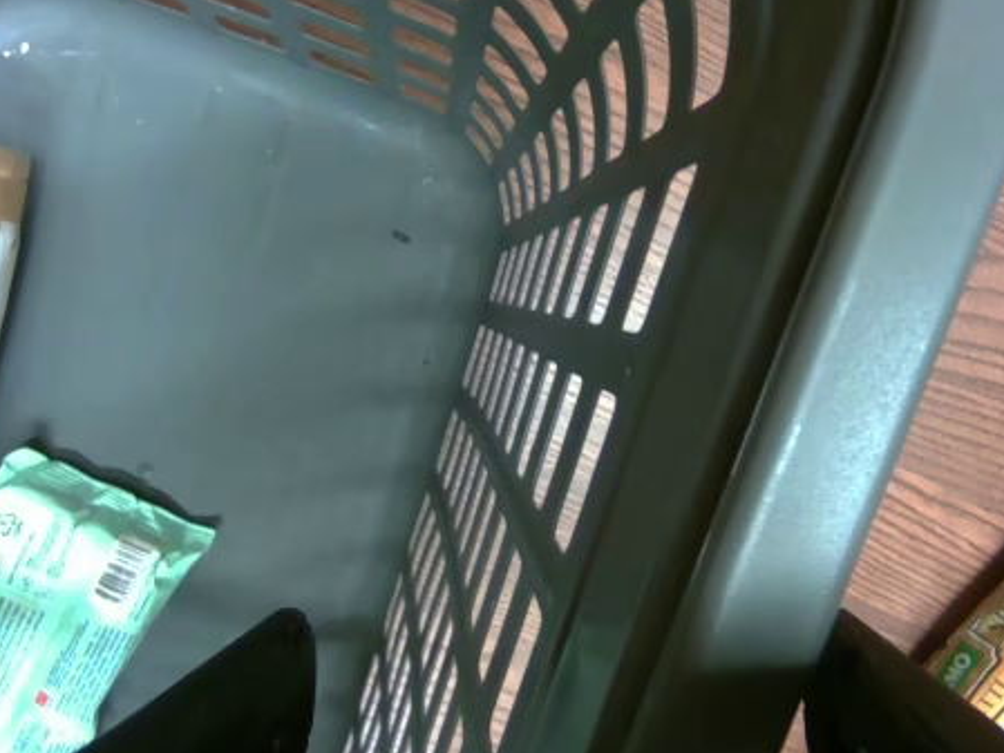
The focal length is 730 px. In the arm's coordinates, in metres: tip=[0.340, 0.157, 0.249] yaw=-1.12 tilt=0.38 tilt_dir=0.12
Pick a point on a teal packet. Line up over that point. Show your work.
Teal packet: pixel (83, 555)
Going straight down, the gripper lands at: (543, 649)
Offset right in the image ≈ -0.159 m
Offset up in the image ≈ -0.051 m, after correcting for the viewing angle (in raw pixels, the point is above the landing spot)
Image right, in the arm's axes = (cos(yaw), sin(yaw)) = (cos(-1.12), sin(-1.12)) = (0.436, -0.900)
Image up, in the arm's axes = (-sin(yaw), cos(yaw)) = (0.900, 0.436)
Move = offset right × image right + offset up × image up = -0.159 × (0.436, -0.900) + (-0.051) × (0.900, 0.436) = (-0.115, 0.121) m
New position = tip + move = (0.340, 0.157) + (-0.115, 0.121) = (0.225, 0.278) m
Distance to move = √((-0.115)² + 0.121²) = 0.167 m
Lined up already (within 0.02 m)? 0.167 ≥ 0.02, so no
